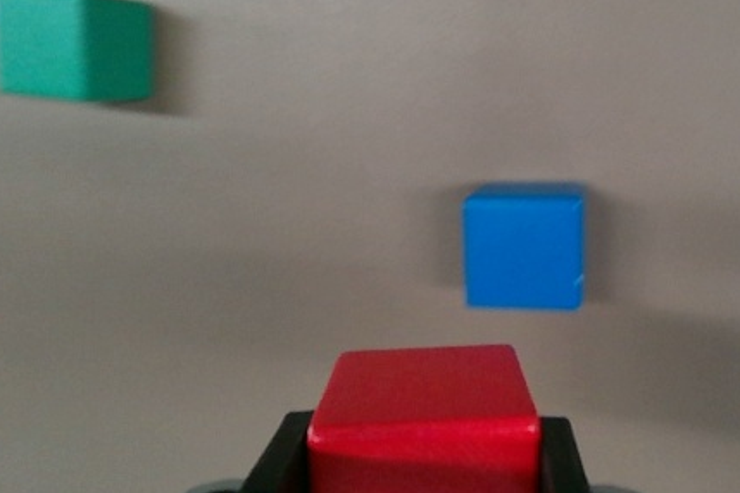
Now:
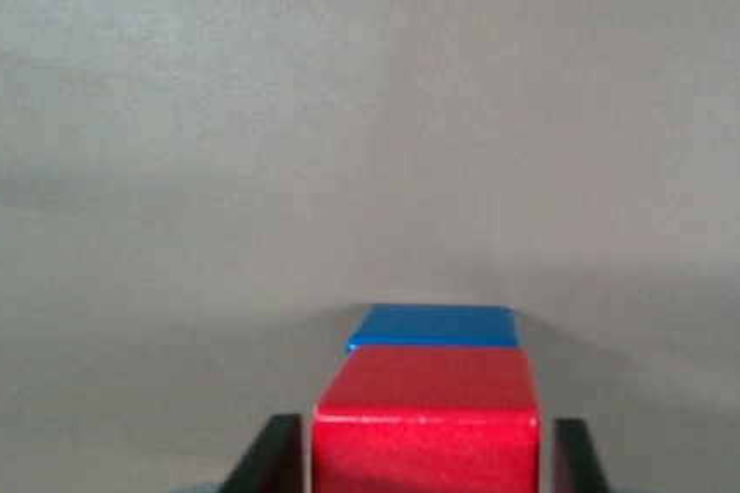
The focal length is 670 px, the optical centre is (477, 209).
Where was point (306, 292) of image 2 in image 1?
[435, 175]
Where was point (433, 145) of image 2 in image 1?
[521, 63]
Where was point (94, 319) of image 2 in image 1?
[293, 199]
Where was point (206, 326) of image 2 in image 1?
[368, 202]
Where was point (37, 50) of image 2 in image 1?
[244, 14]
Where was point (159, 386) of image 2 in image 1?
[339, 244]
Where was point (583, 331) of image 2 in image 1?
[639, 198]
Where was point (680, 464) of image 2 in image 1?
[716, 297]
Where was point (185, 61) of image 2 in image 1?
[343, 13]
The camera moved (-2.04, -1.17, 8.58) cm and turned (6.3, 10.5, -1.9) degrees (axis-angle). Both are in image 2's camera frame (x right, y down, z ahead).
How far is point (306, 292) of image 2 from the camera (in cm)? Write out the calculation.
In image 1: (435, 175)
Lens distortion: small
With the camera's turn undone = (435, 175) rotated by (-6.3, -10.5, 1.9) degrees = (309, 246)
Parallax in y = 246 - 292 = -46 px
Pixels from centre = 246 - 209 = 37 px
Depth = (focal length · move down - pixels from centre · move ahead) / parallax = (670 · (-1.17) - 37 · 8.58) / (-46) = (-783.9 - 317.46) / (-46) = -1101.36 / (-46) = 23.9 cm
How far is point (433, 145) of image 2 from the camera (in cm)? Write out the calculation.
In image 1: (521, 63)
Lens distortion: small
With the camera's turn undone = (521, 63) rotated by (-6.3, -10.5, 1.9) degrees = (402, 138)
Parallax in x = 402 - 433 = -31 px
Pixels from centre = 402 - 477 = -75 px
Depth = (focal length · move right - pixels from centre · move ahead) / parallax = (670 · (-2.04) - (-75) · 8.58) / (-31) = (-1366.8 - (-643.5)) / (-31) = -723.3 / (-31) = 23.3 cm
